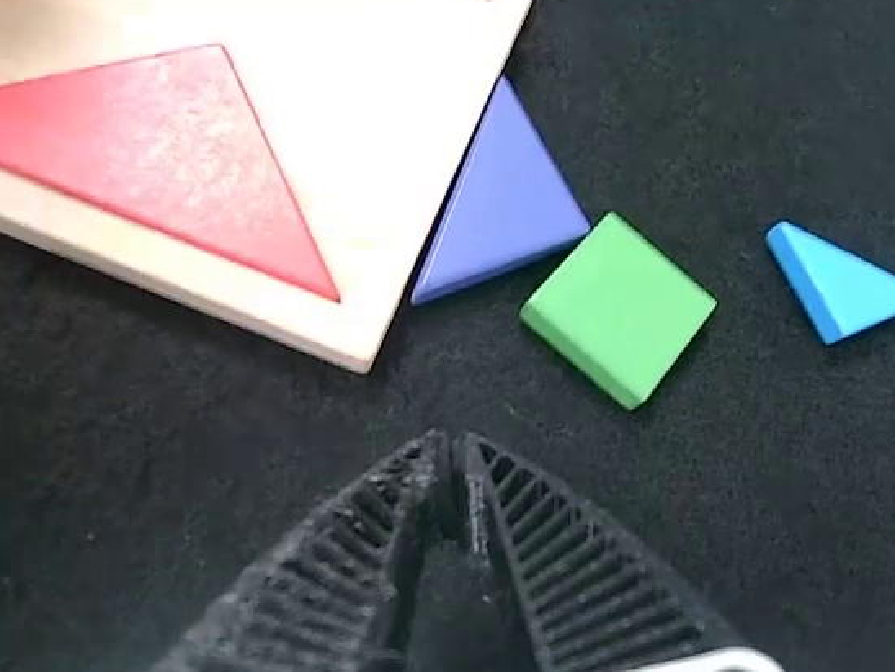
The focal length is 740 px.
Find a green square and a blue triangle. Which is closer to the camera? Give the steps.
Green square: pixel (619, 308), depth ~ 17.5 cm
Blue triangle: pixel (838, 280), depth ~ 19.6 cm
Compare the depths: 17.5 < 19.6
Closer: green square
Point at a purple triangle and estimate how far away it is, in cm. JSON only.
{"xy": [495, 203], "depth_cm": 17.6}
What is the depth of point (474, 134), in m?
0.18
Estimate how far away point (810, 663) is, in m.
0.17
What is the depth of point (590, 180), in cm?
19.4
